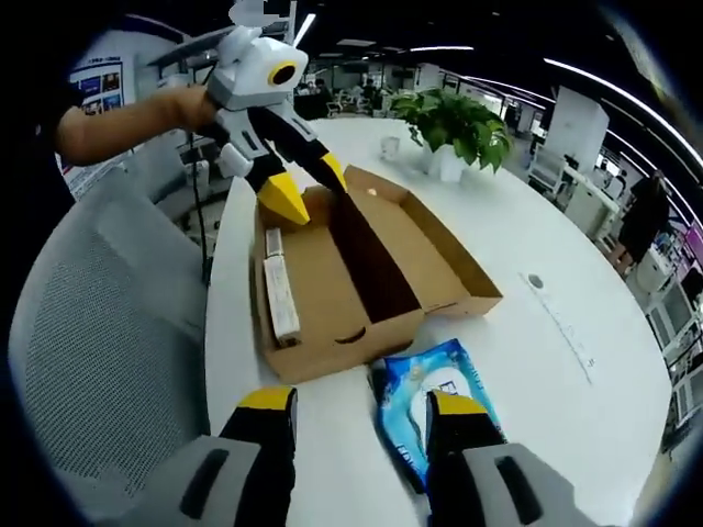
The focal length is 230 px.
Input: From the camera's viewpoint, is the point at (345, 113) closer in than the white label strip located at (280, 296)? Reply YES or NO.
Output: NO
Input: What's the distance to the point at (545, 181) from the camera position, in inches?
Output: ~81.4 inches
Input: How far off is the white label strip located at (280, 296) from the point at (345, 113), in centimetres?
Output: ~589.0 centimetres
